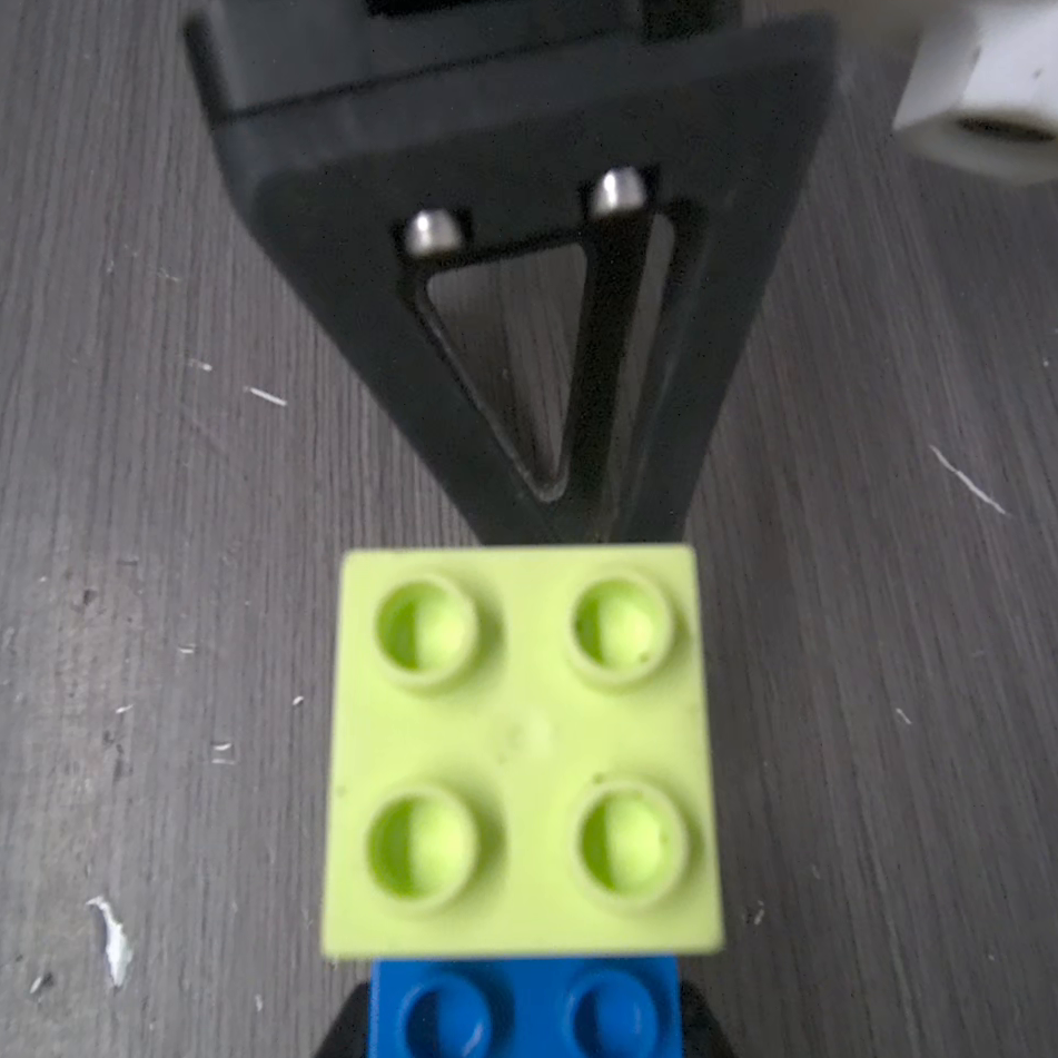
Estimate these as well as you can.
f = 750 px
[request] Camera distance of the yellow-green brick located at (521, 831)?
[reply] 69mm.
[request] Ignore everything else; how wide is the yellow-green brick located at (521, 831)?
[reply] 35mm.
